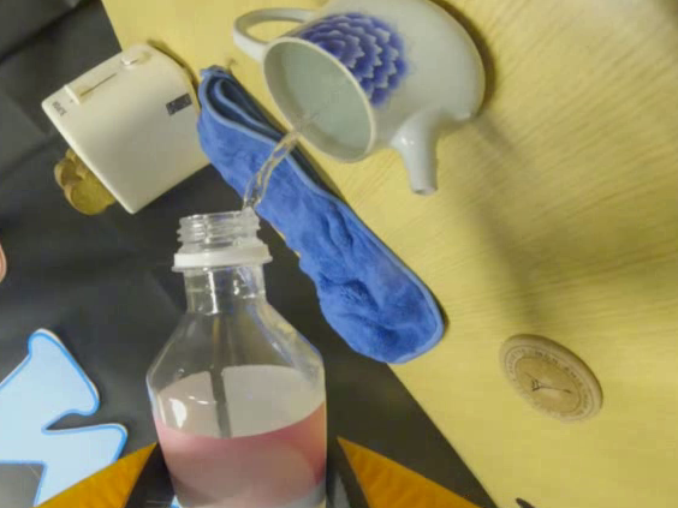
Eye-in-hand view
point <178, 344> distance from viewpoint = 103 millimetres.
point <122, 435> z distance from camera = 397 millimetres.
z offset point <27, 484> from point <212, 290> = 224 millimetres.
